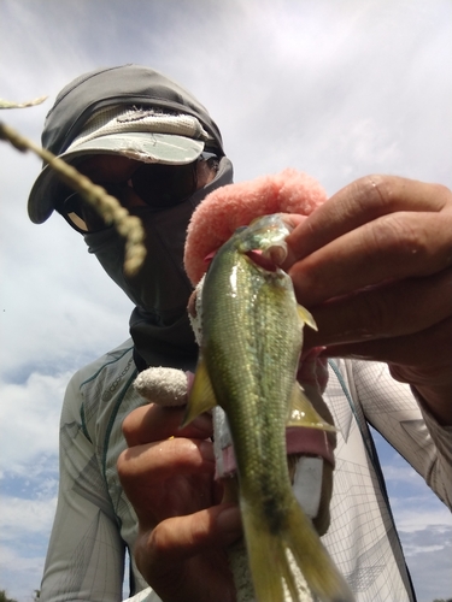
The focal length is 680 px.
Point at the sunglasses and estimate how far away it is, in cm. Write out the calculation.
Position in the image: (144, 187)
Endpoints: (64, 218), (217, 164)
Size in pixels = sqrt((217 - 64)**2 + (218 - 164)**2) = 162 px
Actual size ~ 15.1 cm
Depth = focal length * actual size / size in pixels = 680 * 15.1 / 162 = 63.4 cm
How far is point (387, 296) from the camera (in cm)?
38.2
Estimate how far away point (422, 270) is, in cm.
37.8
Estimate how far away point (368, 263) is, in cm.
37.2
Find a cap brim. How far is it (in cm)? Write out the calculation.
Position in the image: (116, 147)
Endpoints: (30, 192), (200, 140)
Size in pixels = sqrt((200 - 30)**2 + (192 - 140)**2) = 178 px
Actual size ~ 16.3 cm
Depth = focal length * actual size / size in pixels = 680 * 16.3 / 178 = 62.3 cm
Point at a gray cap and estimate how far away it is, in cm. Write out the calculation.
Position in the image: (122, 125)
Endpoints: (45, 147), (199, 104)
Size in pixels = sqrt((199 - 45)**2 + (147 - 104)**2) = 160 px
Actual size ~ 16.0 cm
Depth = focal length * actual size / size in pixels = 680 * 16.0 / 160 = 68.0 cm
